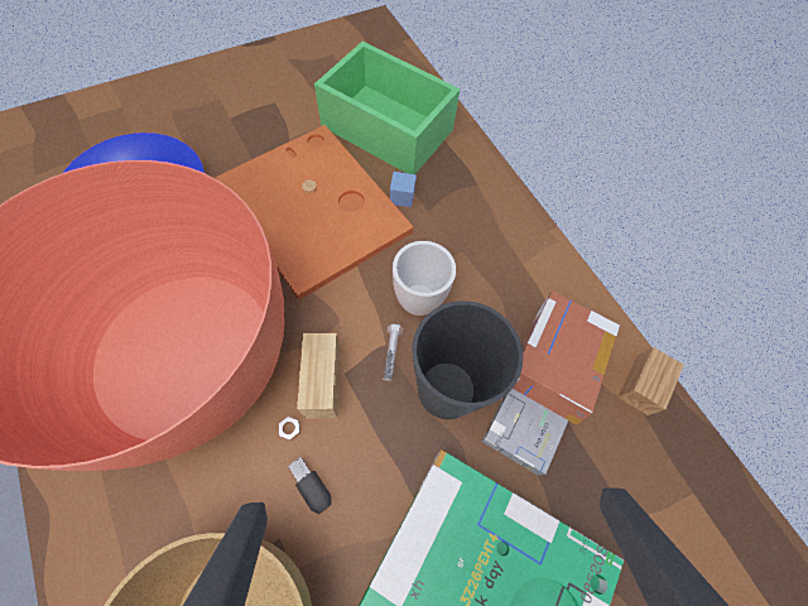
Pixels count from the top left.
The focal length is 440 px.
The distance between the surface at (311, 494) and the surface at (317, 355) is 107 mm.
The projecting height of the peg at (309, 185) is 6 mm.
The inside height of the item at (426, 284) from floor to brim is 61 mm.
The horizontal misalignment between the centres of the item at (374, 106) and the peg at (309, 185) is 131 mm.
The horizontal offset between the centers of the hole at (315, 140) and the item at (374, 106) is 88 mm.
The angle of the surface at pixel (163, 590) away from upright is 13°.
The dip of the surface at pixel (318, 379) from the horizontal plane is 0°.
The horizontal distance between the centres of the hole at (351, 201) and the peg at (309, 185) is 47 mm.
